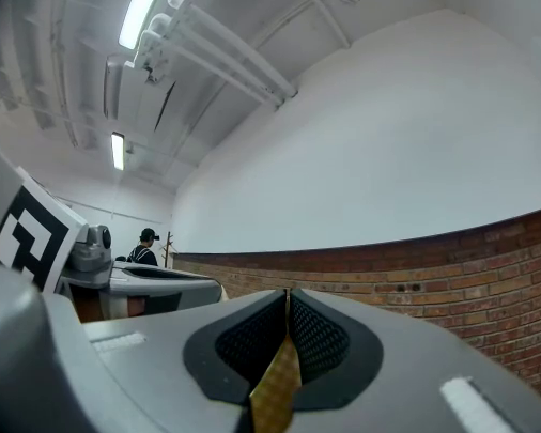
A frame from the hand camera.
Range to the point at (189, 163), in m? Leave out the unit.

2.859

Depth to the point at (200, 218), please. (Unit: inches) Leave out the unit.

86.6

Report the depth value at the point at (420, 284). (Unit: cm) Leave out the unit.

51.1

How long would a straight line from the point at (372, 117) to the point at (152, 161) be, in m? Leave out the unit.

3.832

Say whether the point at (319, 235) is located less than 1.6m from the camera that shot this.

yes

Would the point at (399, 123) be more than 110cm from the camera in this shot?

no

